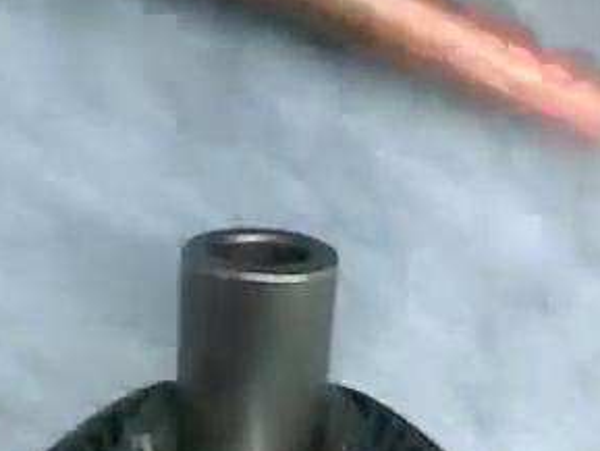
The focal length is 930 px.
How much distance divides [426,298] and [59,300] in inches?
2.04

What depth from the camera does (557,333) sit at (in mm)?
131

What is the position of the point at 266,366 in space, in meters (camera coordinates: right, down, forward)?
(-0.004, 0.017, 0.109)

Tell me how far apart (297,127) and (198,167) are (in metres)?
0.015

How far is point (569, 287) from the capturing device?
0.129 m

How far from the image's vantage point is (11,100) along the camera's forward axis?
0.415 ft

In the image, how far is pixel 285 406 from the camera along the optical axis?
111 millimetres

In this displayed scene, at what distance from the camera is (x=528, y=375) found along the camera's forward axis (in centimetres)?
13.3

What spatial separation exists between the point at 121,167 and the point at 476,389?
5.9cm

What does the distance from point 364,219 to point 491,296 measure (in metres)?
0.021

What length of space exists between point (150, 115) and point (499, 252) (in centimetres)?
5.1

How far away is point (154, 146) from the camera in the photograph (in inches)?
5.00

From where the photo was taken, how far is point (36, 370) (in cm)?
13.8

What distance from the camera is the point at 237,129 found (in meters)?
0.126

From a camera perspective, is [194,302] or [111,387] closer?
[194,302]

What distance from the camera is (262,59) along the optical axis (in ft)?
0.403

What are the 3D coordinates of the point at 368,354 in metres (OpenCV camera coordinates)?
(0.010, 0.019, 0.133)

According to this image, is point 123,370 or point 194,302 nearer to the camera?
point 194,302

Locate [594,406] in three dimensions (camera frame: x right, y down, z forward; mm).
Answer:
(43, 26, 134)
